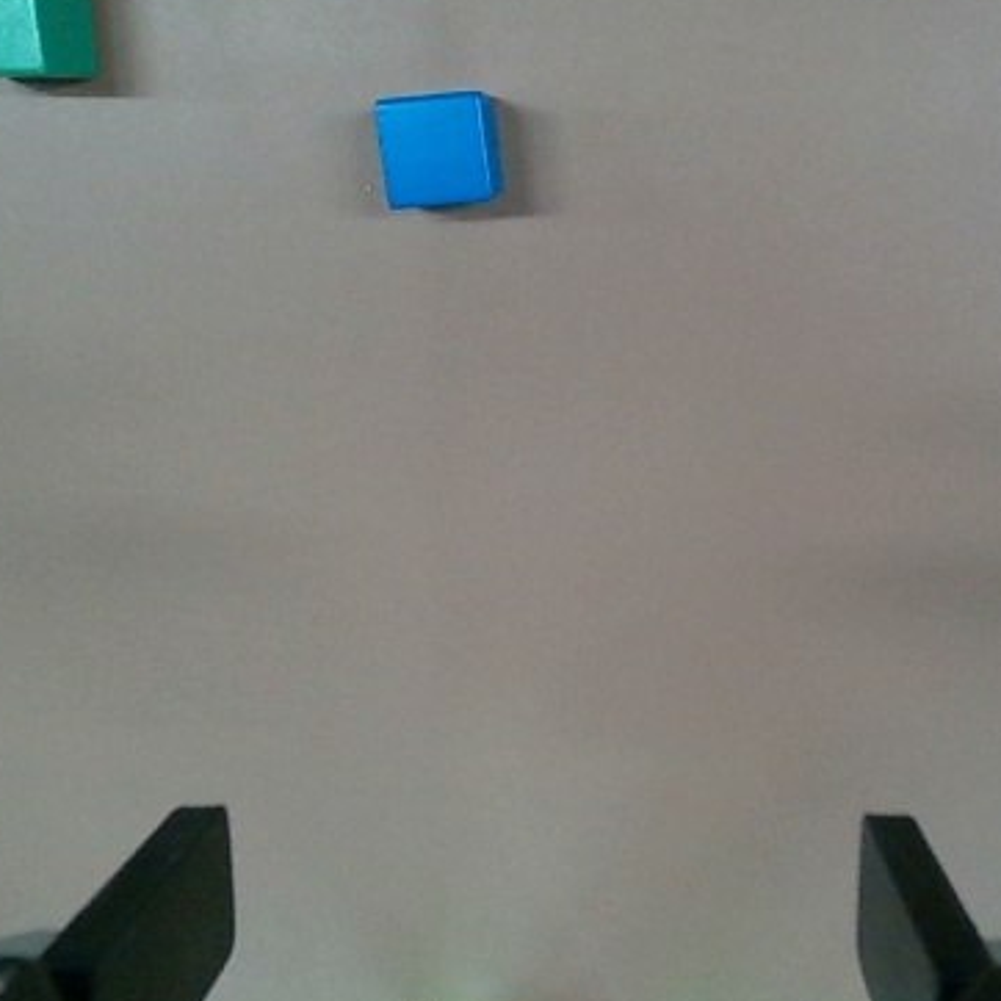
10 centimeters: is the blue block located at (441, 139) wider than that? no
If I'm looking through this camera, how far away is the green block located at (9, 15)? Round it. 48 centimeters
Please report the distance between the lens and the blue block located at (441, 139). Round it. 49 centimeters
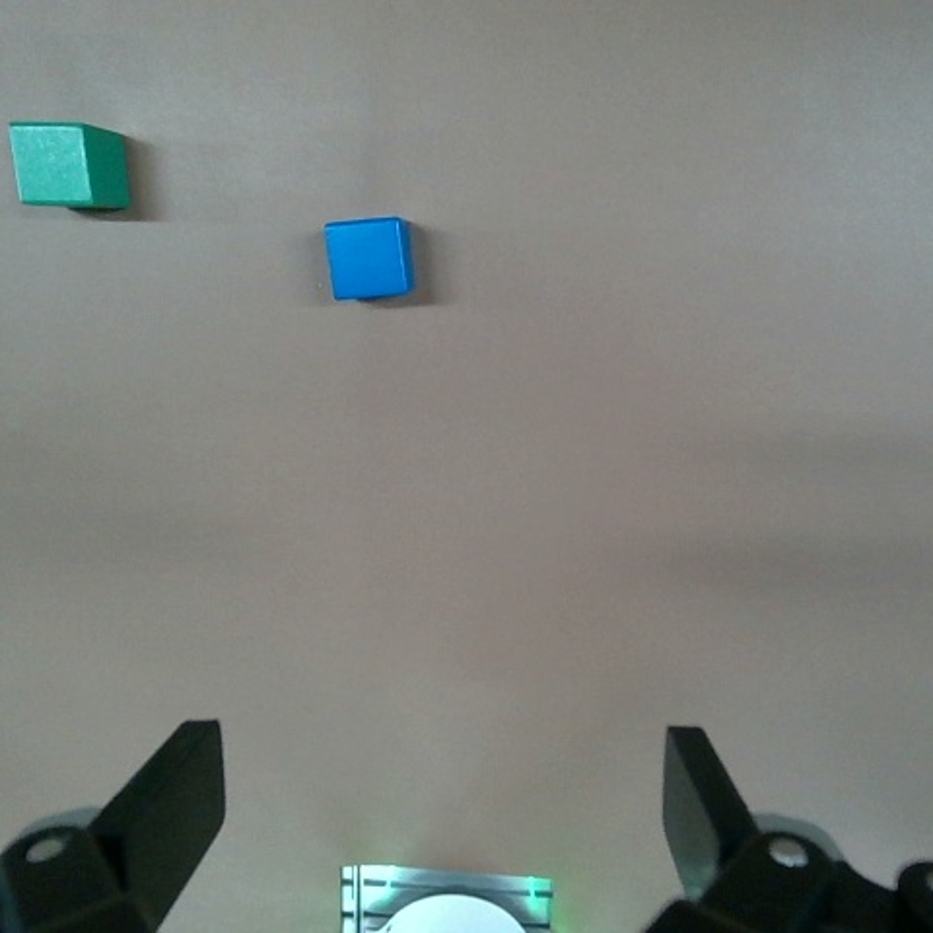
If I'm looking through this camera, how far away is the blue block located at (370, 251)? Round it. 49 centimeters
Please report the distance between the lens and the green block located at (67, 164). Round it. 48 centimeters
